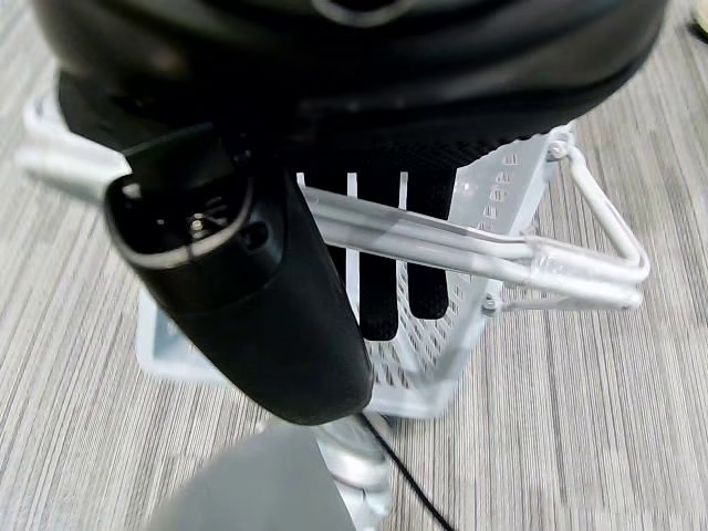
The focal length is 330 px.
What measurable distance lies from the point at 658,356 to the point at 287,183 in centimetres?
78.7

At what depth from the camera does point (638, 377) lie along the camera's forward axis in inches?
22.98

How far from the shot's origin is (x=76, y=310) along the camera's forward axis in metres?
0.716

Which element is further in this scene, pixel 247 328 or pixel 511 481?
pixel 511 481

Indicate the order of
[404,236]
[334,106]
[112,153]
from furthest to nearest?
[112,153] > [404,236] > [334,106]

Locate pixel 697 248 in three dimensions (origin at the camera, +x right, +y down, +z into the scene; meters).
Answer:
(0.690, -0.056, 0.662)

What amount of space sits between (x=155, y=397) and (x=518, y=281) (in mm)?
703

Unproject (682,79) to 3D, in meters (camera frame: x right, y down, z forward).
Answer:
(0.834, -0.499, 0.828)

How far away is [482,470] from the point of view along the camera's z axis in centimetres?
54.2

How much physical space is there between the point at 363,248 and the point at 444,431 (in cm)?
56.3

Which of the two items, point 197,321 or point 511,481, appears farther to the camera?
point 511,481

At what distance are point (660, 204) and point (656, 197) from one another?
0.017 metres

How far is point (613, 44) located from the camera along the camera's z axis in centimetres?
5.3

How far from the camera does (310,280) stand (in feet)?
0.221

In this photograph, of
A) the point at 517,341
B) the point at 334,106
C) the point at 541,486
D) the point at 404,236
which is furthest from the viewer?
the point at 517,341

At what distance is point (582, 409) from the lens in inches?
22.50

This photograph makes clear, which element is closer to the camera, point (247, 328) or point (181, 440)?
point (247, 328)

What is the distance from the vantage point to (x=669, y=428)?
1.795 feet

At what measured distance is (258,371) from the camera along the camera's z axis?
72 millimetres

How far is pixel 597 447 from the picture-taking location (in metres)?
0.547

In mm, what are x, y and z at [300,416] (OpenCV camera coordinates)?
(-14, 39, 92)

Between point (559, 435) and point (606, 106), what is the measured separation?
78.1 centimetres

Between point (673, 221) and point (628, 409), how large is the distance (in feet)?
1.347
